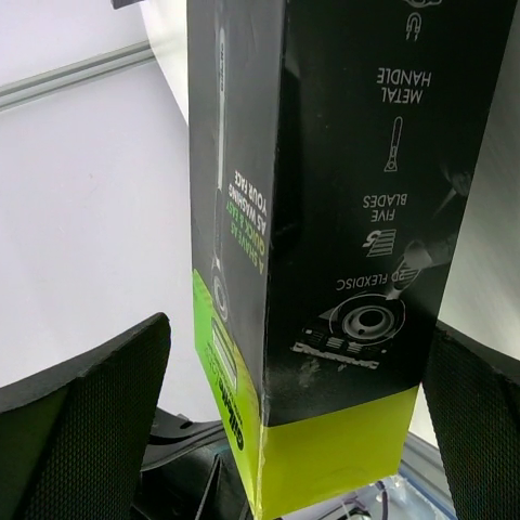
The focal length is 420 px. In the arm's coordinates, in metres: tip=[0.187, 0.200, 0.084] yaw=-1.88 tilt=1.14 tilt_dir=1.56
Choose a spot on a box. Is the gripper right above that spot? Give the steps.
Box: pixel (338, 113)
Going straight down, the gripper lands at: (289, 320)
Error right in the picture ≈ -0.010 m (measured in the arm's xy plane; from this camera angle, the point appears right of the landing spot)
Error up in the picture ≈ 0.082 m
Picture right, in the arm's axes = (cos(yaw), sin(yaw)) = (cos(-1.88), sin(-1.88)) = (-0.304, -0.953)
Picture up, in the arm's axes = (-sin(yaw), cos(yaw)) = (0.953, -0.304)
Move = error right × picture right + error up × picture up = -0.010 × (-0.304, -0.953) + 0.082 × (0.953, -0.304) = (0.081, -0.015) m
Goal = tip + move = (0.187, 0.200) + (0.081, -0.015) = (0.268, 0.185) m
Distance to move = √(0.081² + (-0.015)²) = 0.082 m
Lined up (within 0.02 m)? 0.082 ≥ 0.02, so no
